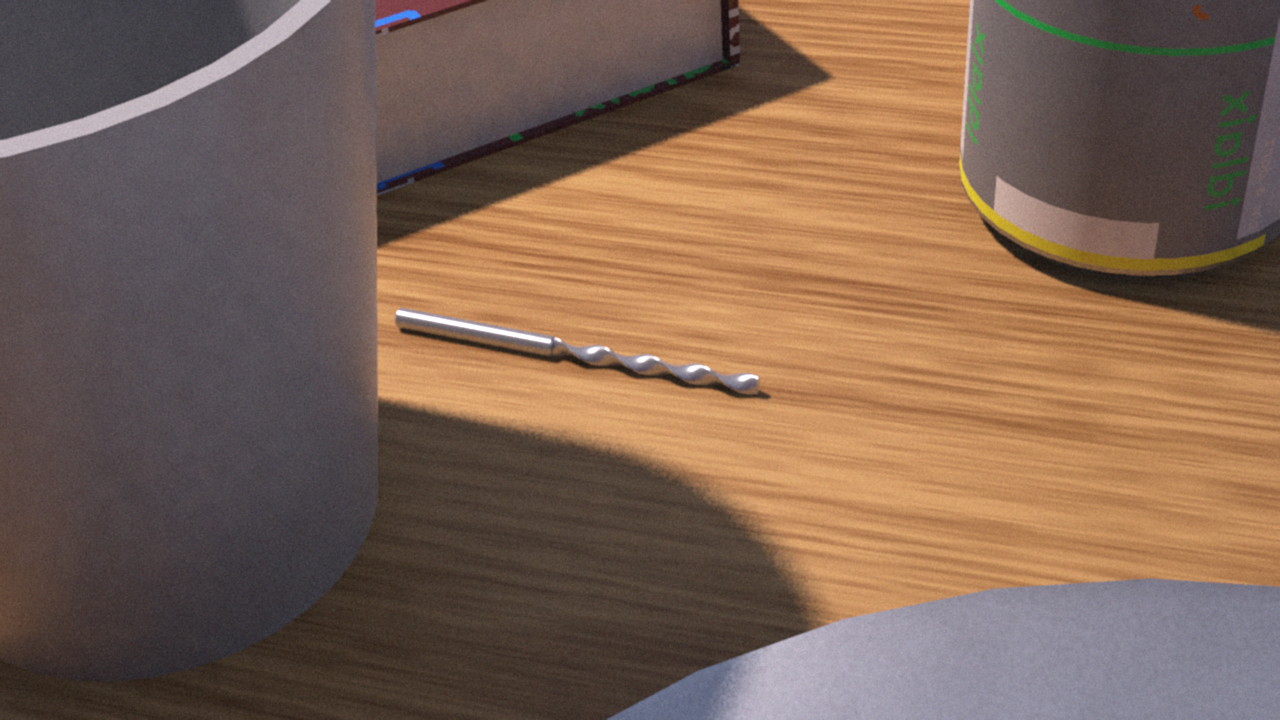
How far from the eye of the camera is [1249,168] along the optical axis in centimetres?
25.4

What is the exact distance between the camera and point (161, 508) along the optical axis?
19.9cm

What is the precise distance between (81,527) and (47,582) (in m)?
0.012

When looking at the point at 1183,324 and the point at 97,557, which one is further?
the point at 1183,324

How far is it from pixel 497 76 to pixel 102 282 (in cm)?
13.7

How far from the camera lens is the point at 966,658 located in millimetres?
198

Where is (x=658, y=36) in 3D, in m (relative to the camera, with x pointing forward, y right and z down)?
(0.314, 0.003, -0.057)

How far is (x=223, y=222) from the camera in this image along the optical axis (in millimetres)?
178

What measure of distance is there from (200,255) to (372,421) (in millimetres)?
55

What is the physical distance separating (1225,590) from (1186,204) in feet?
0.240

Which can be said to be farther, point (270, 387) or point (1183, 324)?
point (1183, 324)

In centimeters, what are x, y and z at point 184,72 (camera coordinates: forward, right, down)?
(23.7, -6.1, -3.8)

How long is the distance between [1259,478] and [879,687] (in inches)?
2.82

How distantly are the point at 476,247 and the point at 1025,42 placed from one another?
92mm

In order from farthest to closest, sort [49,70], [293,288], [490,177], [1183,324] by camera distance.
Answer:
1. [490,177]
2. [1183,324]
3. [49,70]
4. [293,288]

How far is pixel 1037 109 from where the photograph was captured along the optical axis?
255mm

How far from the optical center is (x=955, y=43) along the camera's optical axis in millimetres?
325

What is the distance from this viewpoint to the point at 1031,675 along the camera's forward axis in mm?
196

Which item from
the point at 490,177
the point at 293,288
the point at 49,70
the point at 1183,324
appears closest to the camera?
the point at 293,288

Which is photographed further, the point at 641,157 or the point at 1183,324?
the point at 641,157

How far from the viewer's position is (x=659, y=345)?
0.265 m

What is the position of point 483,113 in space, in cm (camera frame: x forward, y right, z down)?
(30.3, -2.7, -4.2)

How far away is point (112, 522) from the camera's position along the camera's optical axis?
198 mm
